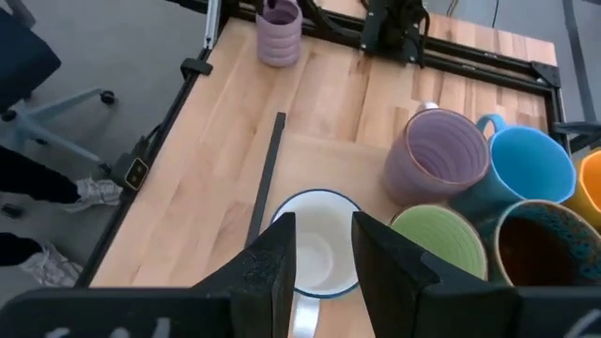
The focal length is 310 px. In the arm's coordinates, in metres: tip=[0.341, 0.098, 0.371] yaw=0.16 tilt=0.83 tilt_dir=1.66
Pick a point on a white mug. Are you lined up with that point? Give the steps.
White mug: pixel (315, 255)
Going straight down, the gripper lands at: (283, 300)
Offset right in the image: about 0.027 m
Offset up in the image: about 0.034 m
Image right, in the arm's axes = (cos(yaw), sin(yaw)) = (cos(0.16), sin(0.16)) = (0.987, 0.159)
Image up, in the arm's axes = (-sin(yaw), cos(yaw)) = (-0.159, 0.987)
Move = offset right * image right + offset up * image up = 0.027 * (0.987, 0.159) + 0.034 * (-0.159, 0.987) = (0.021, 0.038) m
Target = tip + move = (0.341, 0.098) + (0.021, 0.038) = (0.362, 0.136) m
Length of the move = sqrt(0.021^2 + 0.038^2) = 0.043 m
Lined up (within 0.02 m)? 0.043 >= 0.02, so no
